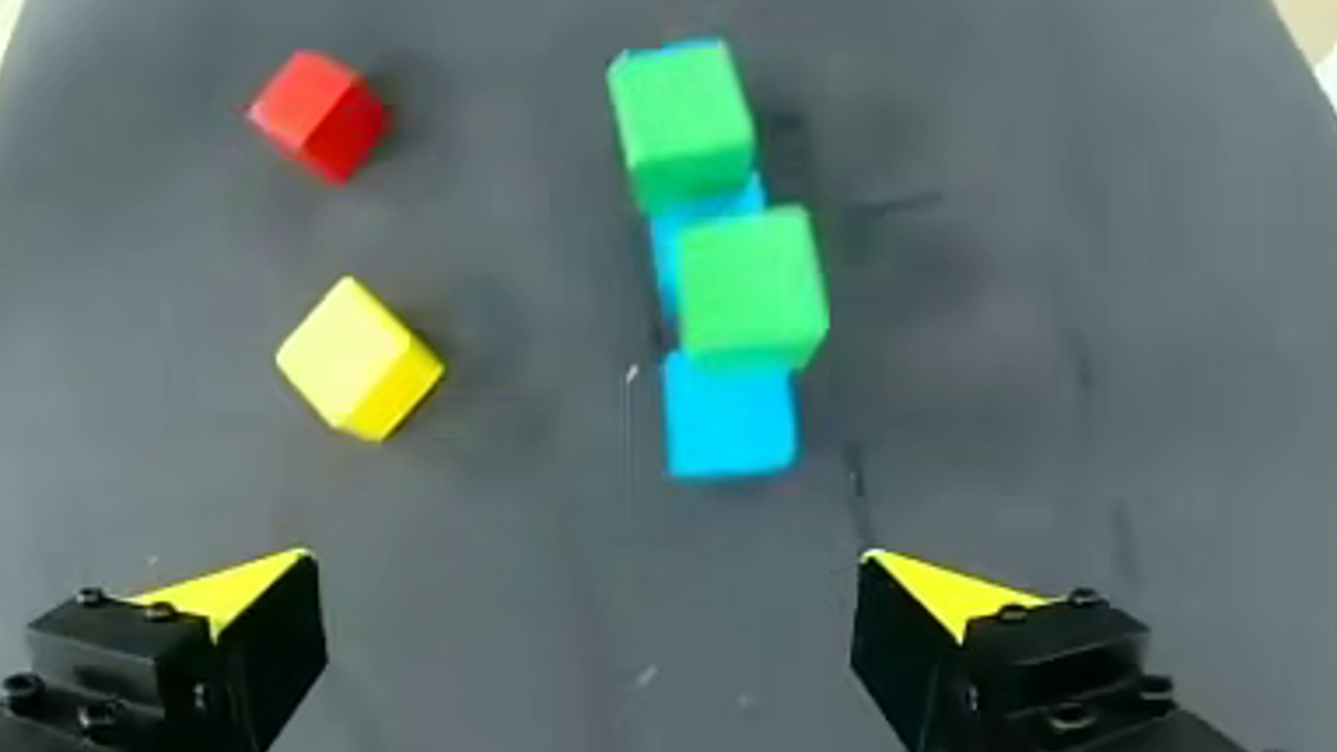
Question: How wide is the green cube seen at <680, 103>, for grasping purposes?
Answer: 3.2 cm

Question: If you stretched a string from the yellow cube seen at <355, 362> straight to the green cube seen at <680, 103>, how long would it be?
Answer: 10.7 cm

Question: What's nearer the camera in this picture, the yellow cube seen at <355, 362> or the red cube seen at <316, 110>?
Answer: The yellow cube

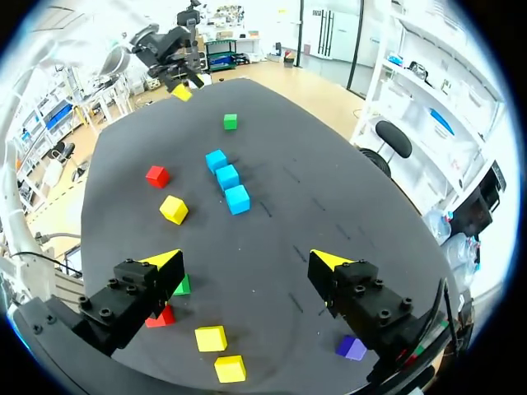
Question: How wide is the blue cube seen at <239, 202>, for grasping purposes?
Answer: 3.4 cm

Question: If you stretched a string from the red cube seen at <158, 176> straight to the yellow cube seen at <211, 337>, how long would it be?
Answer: 27.2 cm

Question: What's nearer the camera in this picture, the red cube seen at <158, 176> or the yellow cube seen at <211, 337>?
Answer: The yellow cube

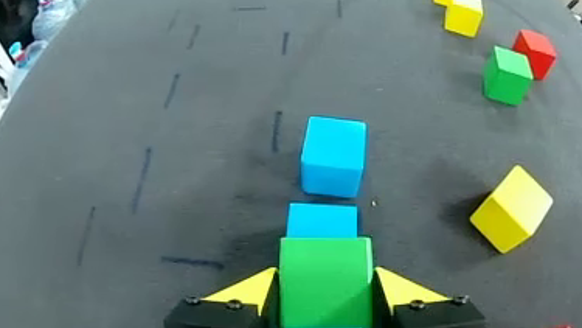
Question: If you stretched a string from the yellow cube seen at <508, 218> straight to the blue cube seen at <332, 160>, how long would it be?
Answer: 9.5 cm

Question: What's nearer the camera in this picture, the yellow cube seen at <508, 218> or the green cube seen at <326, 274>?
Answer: The green cube

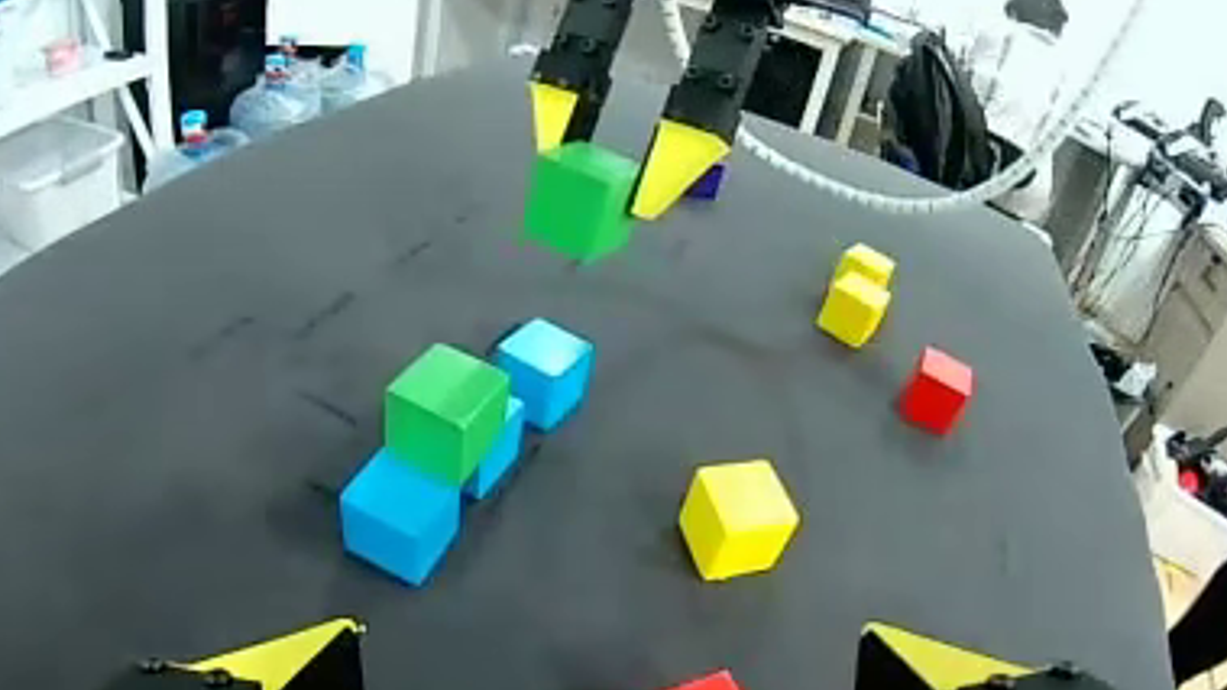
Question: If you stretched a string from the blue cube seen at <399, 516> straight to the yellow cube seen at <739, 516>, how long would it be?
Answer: 11.4 cm

